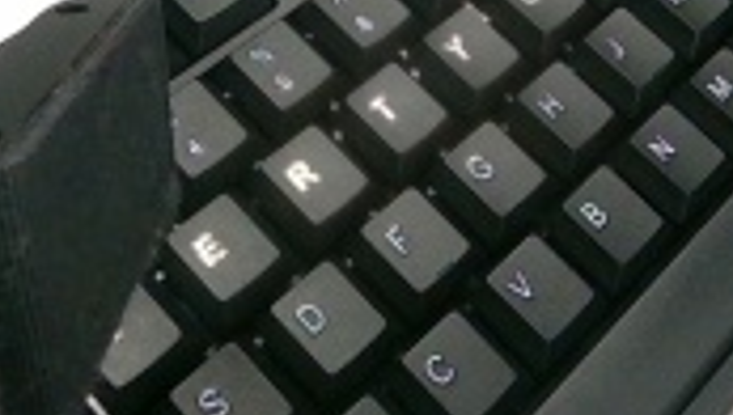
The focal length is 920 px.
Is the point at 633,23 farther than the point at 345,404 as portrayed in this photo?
Yes

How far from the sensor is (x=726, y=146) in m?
0.164

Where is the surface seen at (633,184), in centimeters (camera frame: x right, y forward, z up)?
(4.7, 16.0, 0.4)

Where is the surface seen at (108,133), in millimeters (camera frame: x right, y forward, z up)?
(-26, 93, 8)

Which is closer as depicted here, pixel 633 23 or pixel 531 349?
pixel 531 349

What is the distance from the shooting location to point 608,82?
165mm

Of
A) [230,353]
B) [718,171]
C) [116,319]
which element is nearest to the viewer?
[116,319]

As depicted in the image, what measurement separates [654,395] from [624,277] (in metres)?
0.019

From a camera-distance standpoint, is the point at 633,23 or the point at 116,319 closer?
the point at 116,319

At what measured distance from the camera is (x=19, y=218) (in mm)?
76

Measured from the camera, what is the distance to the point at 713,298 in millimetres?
152

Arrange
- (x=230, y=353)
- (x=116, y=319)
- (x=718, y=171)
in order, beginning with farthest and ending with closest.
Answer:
(x=718, y=171) → (x=230, y=353) → (x=116, y=319)

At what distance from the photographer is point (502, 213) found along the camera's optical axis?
0.493 ft

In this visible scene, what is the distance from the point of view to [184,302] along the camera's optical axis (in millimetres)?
145

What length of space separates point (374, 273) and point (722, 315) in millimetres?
58

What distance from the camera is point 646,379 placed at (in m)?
0.145

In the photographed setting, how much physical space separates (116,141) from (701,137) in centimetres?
10.8

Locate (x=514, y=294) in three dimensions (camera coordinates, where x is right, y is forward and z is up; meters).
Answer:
(0.024, 0.146, -0.014)

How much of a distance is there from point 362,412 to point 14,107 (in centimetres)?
7.5

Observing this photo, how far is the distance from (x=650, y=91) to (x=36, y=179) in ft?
0.391

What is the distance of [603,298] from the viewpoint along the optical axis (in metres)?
0.151

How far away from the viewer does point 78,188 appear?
3.43 inches

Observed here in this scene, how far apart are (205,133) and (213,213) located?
0.014 meters
